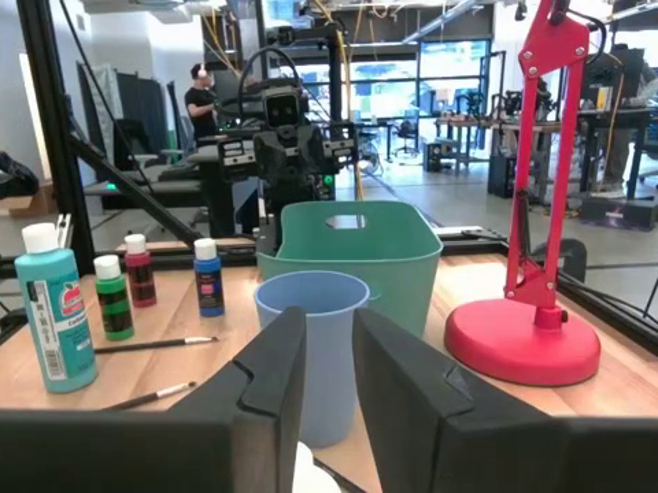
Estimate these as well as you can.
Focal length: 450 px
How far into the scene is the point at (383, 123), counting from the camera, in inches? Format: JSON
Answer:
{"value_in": 218.1}
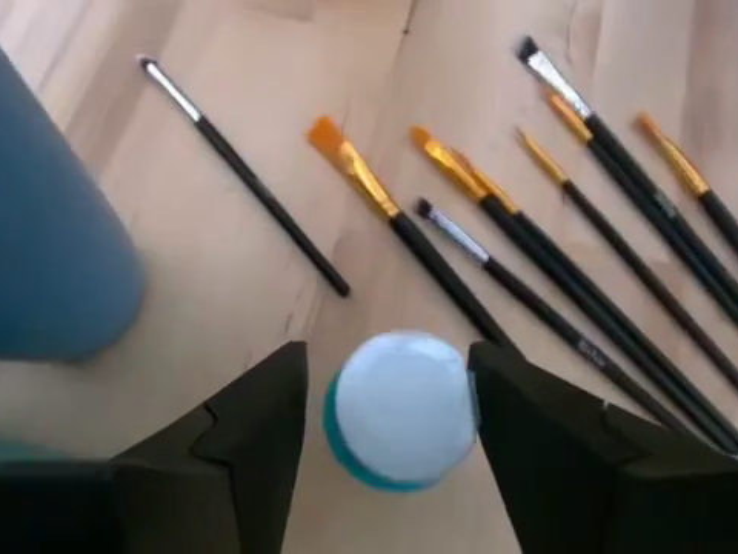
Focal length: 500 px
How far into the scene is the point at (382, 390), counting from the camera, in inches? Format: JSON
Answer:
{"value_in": 3.5}
